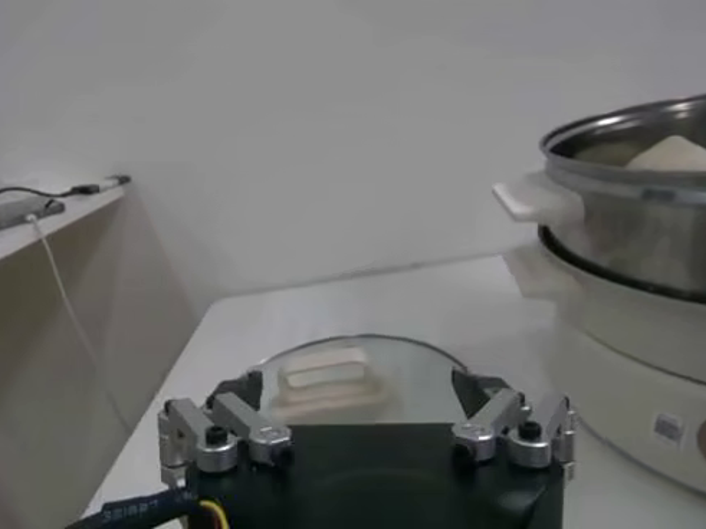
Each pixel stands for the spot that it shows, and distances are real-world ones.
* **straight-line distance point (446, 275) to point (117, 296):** 54.5 cm.
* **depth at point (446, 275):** 70.4 cm.
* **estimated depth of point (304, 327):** 62.7 cm.
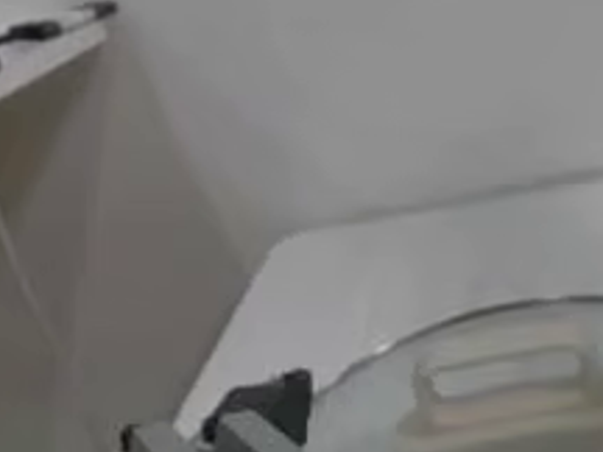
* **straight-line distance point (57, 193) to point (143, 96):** 12.9 cm.
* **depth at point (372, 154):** 76.4 cm.
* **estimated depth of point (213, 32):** 75.5 cm.
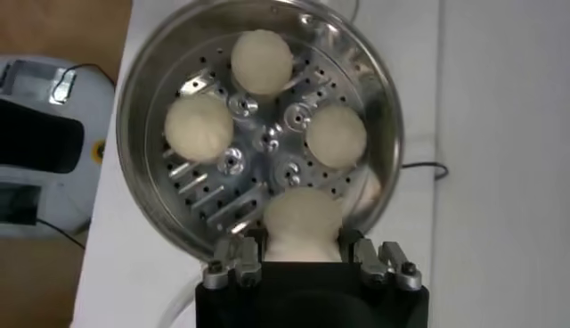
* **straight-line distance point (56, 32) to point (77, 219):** 79.0 cm.
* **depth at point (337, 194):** 37.2 cm.
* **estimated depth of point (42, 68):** 95.1 cm.
